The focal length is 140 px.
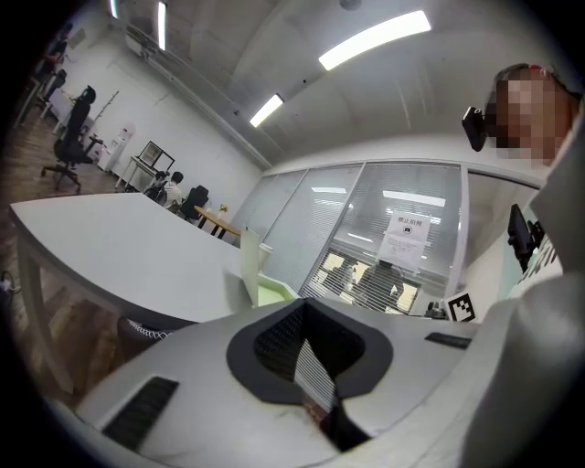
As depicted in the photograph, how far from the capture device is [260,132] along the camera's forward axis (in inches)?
119.91

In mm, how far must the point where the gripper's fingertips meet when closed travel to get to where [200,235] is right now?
1036

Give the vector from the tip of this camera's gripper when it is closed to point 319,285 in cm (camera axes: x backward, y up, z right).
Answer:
(-110.0, -45.6, 17.2)

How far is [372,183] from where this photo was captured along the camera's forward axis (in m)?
1.383

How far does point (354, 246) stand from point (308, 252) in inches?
19.00

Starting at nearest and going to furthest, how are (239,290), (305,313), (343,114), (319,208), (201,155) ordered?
(305,313)
(239,290)
(319,208)
(343,114)
(201,155)

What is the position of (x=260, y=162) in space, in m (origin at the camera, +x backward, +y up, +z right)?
(-3.702, 1.989, -1.133)

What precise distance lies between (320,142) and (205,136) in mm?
3045

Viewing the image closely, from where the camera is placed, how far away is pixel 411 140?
51.11 inches

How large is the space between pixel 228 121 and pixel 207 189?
197.8 centimetres

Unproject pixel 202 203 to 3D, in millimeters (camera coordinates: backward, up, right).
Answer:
(-3046, 687, -2472)

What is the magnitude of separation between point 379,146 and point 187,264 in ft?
7.578

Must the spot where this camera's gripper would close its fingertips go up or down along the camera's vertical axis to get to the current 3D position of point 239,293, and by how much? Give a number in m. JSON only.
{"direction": "down", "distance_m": 0.189}

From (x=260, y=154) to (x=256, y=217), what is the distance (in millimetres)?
2078

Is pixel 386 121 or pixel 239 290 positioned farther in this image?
pixel 386 121

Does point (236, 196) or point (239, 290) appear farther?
point (236, 196)

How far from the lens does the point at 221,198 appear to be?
3.516 meters

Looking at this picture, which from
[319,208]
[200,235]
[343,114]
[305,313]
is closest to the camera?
[305,313]

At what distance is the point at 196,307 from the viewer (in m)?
0.266

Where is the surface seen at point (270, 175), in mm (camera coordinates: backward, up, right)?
(-3539, 1474, -804)

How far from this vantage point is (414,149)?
121.2 cm

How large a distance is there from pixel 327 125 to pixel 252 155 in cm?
242.3

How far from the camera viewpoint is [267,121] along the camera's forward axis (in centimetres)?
312.9

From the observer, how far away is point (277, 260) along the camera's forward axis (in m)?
1.678

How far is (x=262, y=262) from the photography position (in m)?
0.771

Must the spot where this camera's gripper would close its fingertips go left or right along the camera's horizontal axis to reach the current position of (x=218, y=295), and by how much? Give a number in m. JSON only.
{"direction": "left", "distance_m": 0.268}

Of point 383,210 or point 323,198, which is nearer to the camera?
point 383,210
